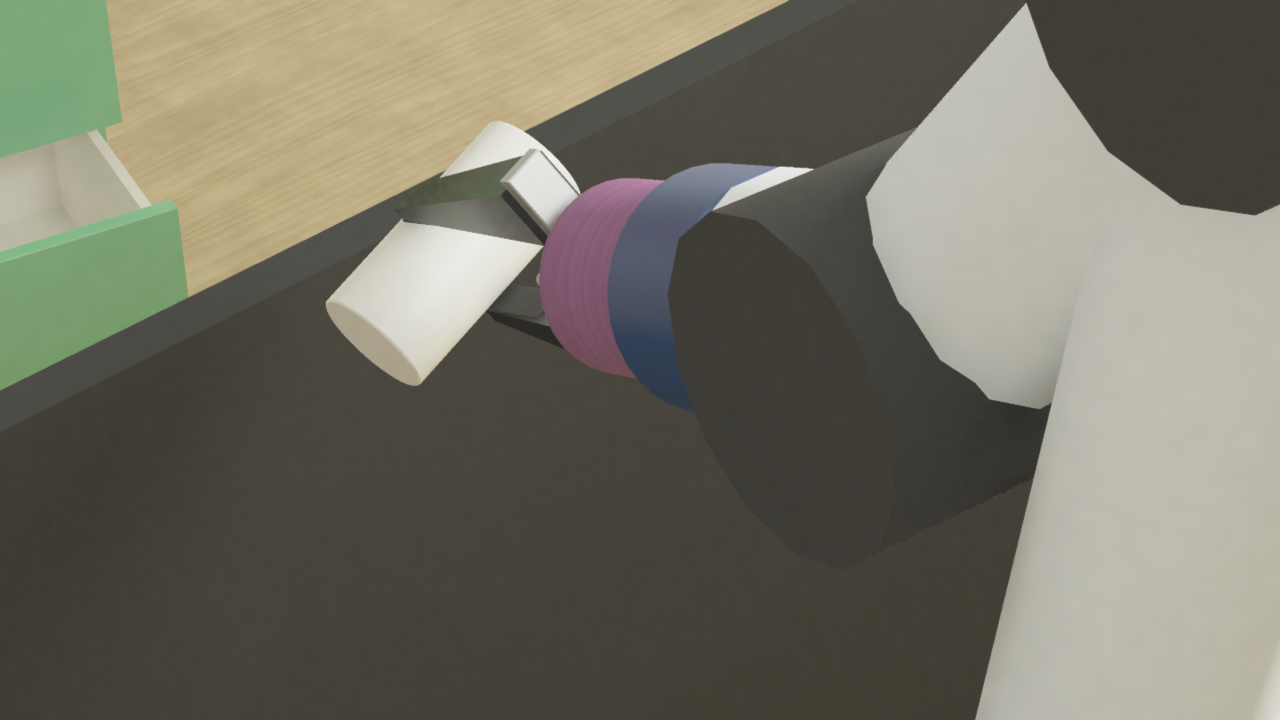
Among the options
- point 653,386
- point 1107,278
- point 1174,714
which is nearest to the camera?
point 1107,278

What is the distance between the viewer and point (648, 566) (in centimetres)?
139.2

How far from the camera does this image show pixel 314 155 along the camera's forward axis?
2.68 meters

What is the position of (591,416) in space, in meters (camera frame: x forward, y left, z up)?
(1.307, 0.021, -0.025)

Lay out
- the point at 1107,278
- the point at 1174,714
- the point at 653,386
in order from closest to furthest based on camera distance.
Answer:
the point at 1107,278
the point at 1174,714
the point at 653,386

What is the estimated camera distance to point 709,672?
1.47 metres

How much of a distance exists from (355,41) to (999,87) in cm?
222.3

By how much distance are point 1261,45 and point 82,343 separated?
162.8cm

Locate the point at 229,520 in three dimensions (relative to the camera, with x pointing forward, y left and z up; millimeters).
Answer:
(1178, 161, -63)

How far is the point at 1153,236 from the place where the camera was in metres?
0.61

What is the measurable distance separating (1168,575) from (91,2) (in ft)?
4.94

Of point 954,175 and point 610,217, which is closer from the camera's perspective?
point 954,175

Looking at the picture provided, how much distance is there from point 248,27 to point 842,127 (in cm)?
160.0

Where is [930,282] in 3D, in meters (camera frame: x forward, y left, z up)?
(0.686, -0.066, 0.018)

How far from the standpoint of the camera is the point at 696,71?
4.103 ft

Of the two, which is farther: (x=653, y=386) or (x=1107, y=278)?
(x=653, y=386)

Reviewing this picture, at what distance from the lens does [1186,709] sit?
0.69 meters

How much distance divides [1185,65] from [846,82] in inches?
30.01

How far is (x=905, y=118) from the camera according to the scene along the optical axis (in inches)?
53.52

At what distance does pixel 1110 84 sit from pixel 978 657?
1.10 metres

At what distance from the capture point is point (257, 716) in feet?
4.10

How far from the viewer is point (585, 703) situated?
4.631 ft

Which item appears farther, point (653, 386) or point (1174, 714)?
point (653, 386)
